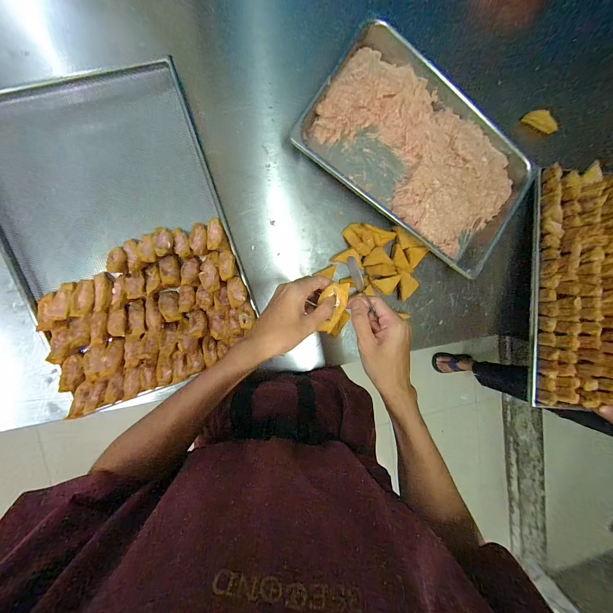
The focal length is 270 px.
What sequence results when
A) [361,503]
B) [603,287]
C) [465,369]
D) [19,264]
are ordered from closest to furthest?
1. [361,503]
2. [19,264]
3. [603,287]
4. [465,369]

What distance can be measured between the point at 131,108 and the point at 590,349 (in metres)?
1.260

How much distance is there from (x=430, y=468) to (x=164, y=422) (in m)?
0.342

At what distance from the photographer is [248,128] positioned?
1.427 meters

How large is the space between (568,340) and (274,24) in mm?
1683

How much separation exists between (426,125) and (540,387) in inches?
28.38

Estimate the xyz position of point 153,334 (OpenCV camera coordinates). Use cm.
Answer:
(-31.4, 5.7, 54.8)

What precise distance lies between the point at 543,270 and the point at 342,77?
697mm

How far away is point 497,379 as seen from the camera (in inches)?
81.53

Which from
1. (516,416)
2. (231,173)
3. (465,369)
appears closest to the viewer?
(231,173)

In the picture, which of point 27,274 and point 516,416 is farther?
point 516,416

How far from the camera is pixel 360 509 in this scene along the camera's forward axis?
34.9 centimetres

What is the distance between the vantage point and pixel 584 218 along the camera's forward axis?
29.01 inches

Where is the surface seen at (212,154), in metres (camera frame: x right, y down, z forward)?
(-0.496, -0.799, 1.399)

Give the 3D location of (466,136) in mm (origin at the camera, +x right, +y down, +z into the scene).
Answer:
(387, -413, 645)

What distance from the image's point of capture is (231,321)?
57.9 centimetres

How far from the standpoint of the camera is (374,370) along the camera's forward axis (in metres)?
0.358

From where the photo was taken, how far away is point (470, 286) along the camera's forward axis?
730 mm

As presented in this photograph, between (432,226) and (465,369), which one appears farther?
(465,369)

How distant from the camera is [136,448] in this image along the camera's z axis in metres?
0.303

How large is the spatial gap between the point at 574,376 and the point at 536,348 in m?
0.128

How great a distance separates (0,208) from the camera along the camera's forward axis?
52.1cm

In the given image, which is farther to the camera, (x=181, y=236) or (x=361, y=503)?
(x=181, y=236)
